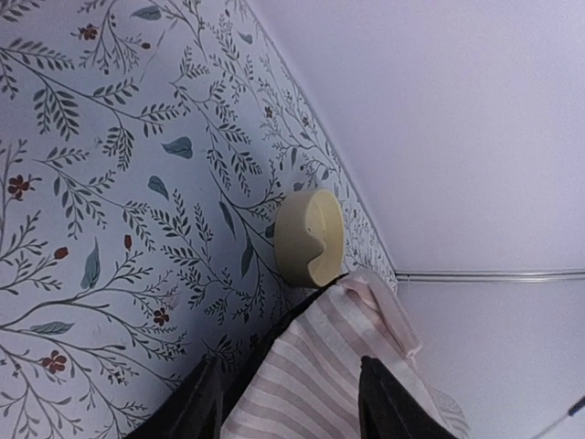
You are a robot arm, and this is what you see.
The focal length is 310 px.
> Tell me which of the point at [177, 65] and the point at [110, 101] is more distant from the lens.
point at [177, 65]
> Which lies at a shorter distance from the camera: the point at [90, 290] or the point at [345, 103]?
point at [90, 290]
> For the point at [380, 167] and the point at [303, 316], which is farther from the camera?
point at [380, 167]
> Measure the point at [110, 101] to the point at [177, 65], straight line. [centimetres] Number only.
7.6
